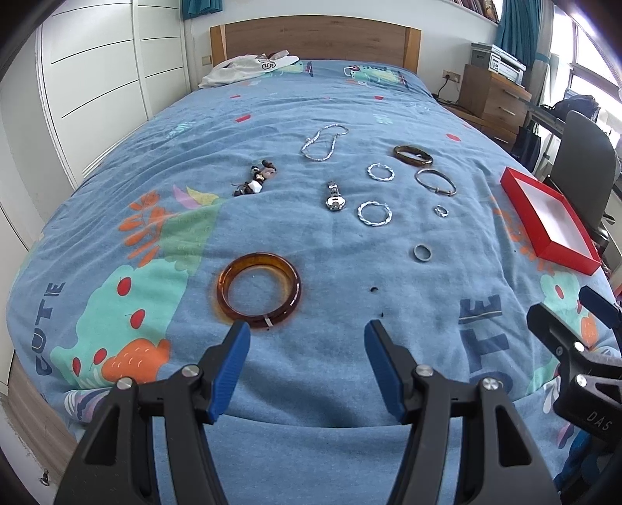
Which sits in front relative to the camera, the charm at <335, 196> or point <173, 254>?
point <173, 254>
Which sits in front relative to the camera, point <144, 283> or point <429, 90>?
point <144, 283>
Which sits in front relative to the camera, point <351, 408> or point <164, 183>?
point <351, 408>
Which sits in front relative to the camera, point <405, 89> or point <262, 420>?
point <262, 420>
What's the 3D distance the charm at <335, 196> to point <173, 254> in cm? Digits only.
20.3
